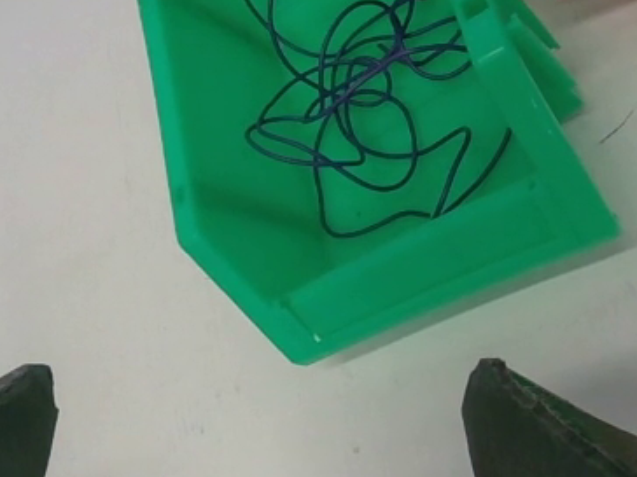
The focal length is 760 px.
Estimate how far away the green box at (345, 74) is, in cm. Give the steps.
Actual size ≈ 12.4 cm
Edges: (163, 150), (522, 2)
Size in pixels = sqrt((522 - 163)^2 + (150 - 2)^2) = 388 px
Depth = focal length * actual size / size in pixels = 760 * 12.4 / 388 = 24.3 cm
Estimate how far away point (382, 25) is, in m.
0.30
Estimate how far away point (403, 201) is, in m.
0.29
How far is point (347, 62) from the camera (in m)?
0.30
